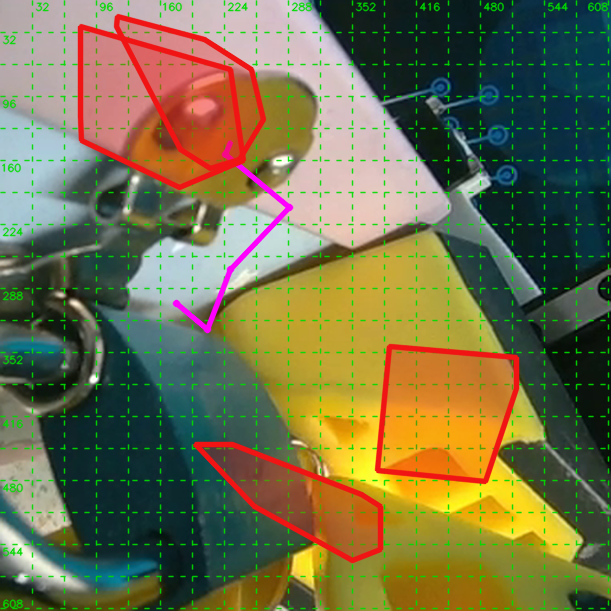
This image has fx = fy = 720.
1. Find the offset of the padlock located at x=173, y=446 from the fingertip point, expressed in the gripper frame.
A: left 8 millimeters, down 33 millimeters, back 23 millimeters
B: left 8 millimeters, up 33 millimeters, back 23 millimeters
B: left 8 millimeters, up 33 millimeters, back 23 millimeters
